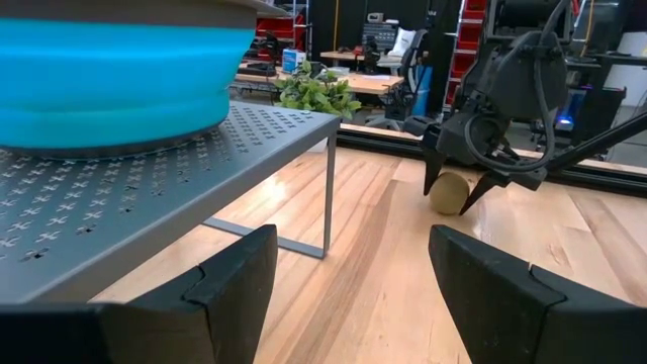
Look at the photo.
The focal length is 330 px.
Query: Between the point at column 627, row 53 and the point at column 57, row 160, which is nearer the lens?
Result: The point at column 57, row 160
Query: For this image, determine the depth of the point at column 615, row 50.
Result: 3.181 m
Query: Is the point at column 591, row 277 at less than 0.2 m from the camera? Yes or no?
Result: No
